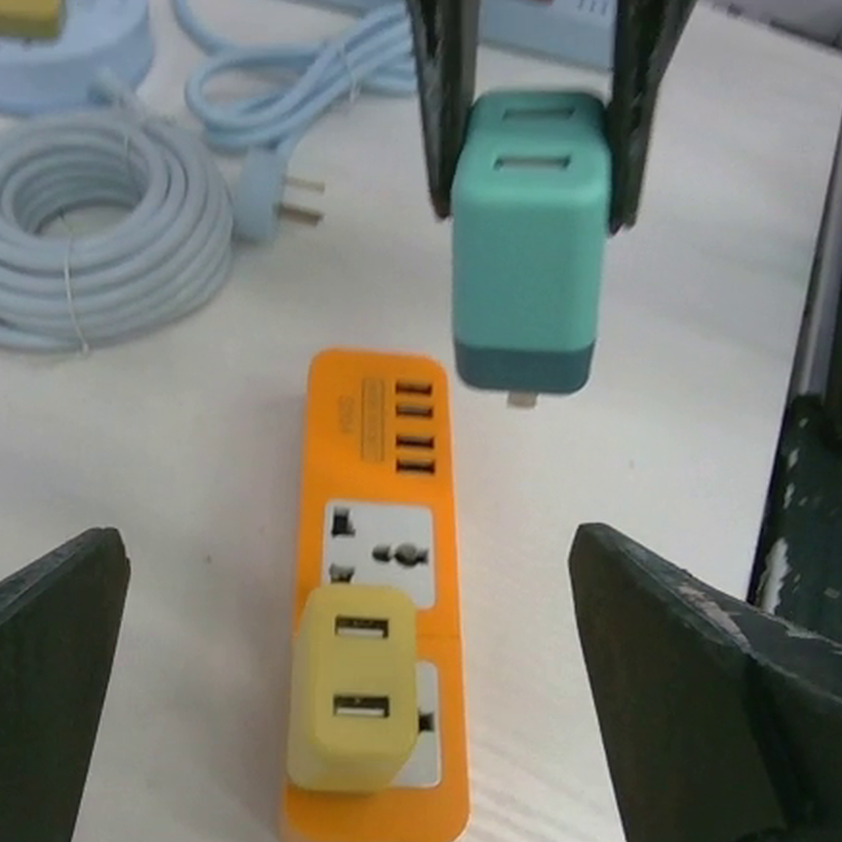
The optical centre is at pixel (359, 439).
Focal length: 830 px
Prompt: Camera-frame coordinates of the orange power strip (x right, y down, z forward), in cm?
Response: [0.6, 1.0, 26.5]

